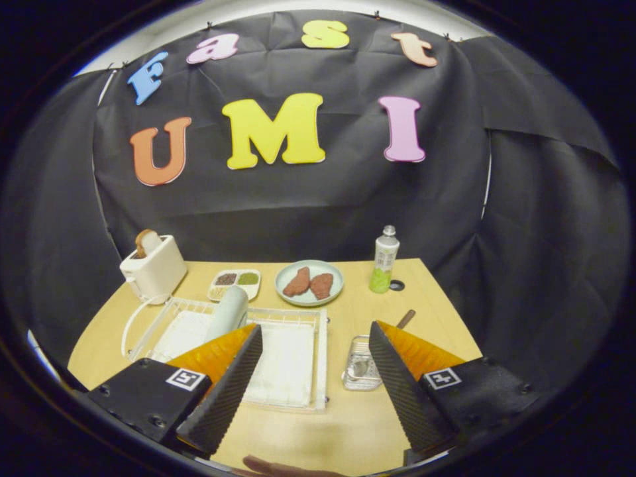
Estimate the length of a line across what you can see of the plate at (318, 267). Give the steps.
Physical span ≈ 20.0 cm
Edges: (275, 283), (343, 283)
Apparent span = 343 - 275 = 68 px
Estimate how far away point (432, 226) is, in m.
0.806
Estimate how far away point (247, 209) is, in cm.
74.6
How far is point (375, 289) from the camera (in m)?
0.567
